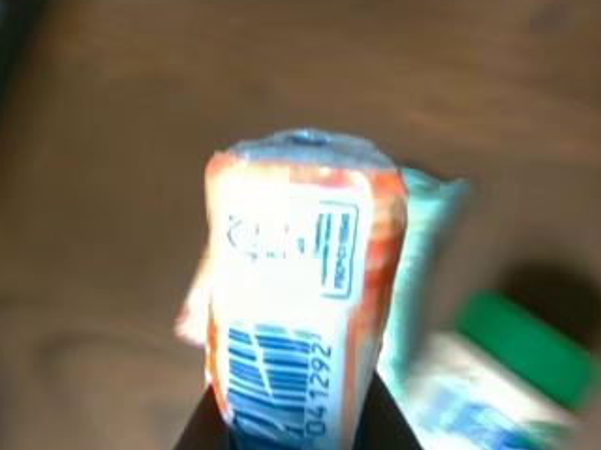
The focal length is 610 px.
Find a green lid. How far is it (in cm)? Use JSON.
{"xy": [517, 338], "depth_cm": 25.6}
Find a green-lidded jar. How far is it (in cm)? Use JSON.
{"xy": [504, 381], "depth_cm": 25.4}
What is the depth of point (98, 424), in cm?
40.2
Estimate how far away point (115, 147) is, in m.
0.45
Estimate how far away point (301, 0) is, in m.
0.42
